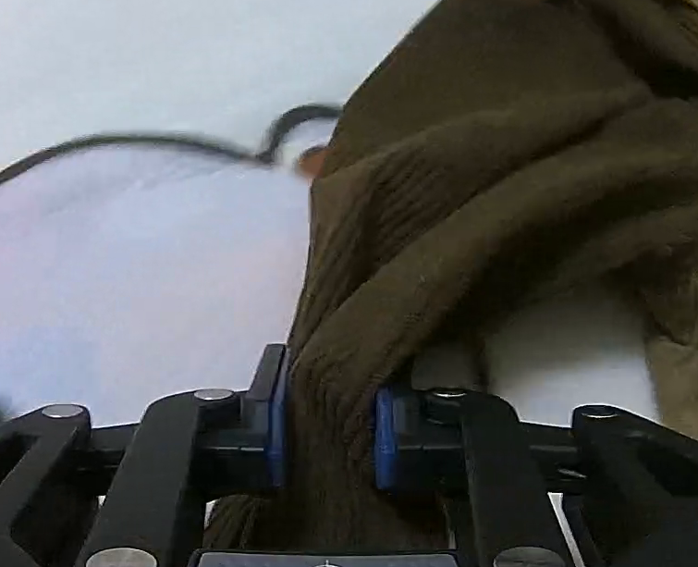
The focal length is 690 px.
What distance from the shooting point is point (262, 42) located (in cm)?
25.1

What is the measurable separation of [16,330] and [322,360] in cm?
10.2

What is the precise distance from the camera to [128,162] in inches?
8.41

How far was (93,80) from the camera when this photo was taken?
23.8 cm

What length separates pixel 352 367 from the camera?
119 millimetres

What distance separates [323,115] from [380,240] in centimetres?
10.3

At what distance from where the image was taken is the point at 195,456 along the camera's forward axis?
8.7 centimetres

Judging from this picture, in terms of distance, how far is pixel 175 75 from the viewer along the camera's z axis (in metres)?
0.240

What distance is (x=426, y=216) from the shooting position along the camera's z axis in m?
0.144

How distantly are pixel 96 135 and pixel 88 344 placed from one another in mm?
83

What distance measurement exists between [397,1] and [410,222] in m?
0.162

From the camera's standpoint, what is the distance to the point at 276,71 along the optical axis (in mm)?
242

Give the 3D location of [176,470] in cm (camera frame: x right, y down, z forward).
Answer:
(-2.1, 2.3, 8.1)

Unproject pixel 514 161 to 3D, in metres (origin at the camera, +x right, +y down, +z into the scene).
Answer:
(0.037, -0.026, 0.148)

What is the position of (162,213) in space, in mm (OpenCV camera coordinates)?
(-56, -20, 202)

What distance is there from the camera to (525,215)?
0.462 ft

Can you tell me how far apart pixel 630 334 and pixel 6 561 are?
154mm

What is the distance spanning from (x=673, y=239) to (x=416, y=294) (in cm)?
7.4

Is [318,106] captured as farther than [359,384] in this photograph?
Yes
